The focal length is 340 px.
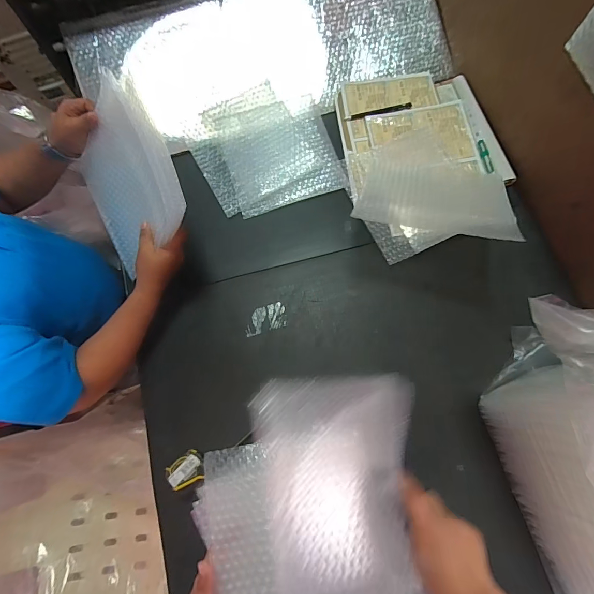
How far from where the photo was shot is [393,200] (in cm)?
68.9

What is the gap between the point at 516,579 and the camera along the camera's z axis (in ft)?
1.630

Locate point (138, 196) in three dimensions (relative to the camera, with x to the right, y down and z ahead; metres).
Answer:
(-0.258, -0.164, 0.556)

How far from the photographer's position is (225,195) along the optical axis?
71.4 cm

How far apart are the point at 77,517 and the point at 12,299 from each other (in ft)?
1.941

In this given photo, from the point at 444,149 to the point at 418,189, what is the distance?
0.121m

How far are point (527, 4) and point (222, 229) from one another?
2.133ft

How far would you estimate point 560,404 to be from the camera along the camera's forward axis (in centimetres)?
37.5

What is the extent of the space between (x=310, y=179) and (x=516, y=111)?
1.300 feet

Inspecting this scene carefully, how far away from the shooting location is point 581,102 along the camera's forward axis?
508mm

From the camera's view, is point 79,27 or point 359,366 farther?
point 79,27

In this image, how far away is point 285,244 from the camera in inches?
27.92

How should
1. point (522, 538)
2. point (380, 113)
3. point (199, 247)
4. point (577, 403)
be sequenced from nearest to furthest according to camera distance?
point (577, 403), point (522, 538), point (199, 247), point (380, 113)

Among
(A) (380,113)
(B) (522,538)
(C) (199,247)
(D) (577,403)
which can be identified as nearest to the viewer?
(D) (577,403)

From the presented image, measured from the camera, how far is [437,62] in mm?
784

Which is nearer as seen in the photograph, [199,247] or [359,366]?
[359,366]

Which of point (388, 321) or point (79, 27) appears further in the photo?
point (79, 27)

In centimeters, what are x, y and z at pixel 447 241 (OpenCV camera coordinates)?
(28.5, -10.5, 64.4)

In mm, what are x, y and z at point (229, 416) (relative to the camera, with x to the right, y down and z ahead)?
(-116, 204, 584)

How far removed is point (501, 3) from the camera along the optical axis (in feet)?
1.988

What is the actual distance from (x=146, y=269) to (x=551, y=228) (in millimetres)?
715

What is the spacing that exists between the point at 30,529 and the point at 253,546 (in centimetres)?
63.3

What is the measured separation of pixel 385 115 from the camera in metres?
0.752
